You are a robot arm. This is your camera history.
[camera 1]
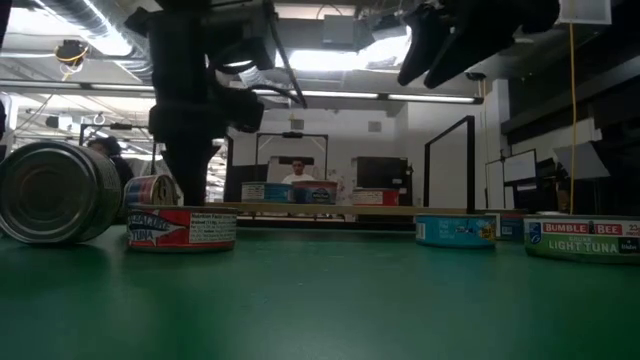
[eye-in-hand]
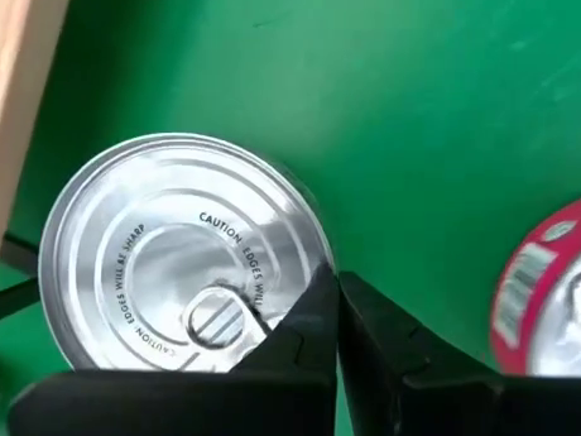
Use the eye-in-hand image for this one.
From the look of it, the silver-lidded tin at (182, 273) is 0.113 m from the camera.
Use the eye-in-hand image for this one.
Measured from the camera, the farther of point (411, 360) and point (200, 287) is point (200, 287).
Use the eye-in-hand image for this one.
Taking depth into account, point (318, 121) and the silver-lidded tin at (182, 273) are 0.064 m apart.
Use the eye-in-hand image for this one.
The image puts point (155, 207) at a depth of 0.111 m.
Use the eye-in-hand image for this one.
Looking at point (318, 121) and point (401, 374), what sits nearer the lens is point (401, 374).
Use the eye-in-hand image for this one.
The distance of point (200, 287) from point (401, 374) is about 0.069 m.
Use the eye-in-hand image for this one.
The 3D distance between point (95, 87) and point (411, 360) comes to 0.132 m.
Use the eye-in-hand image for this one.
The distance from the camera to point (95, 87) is 0.139 m.
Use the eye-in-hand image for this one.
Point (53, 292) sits 0.115 m from the camera.
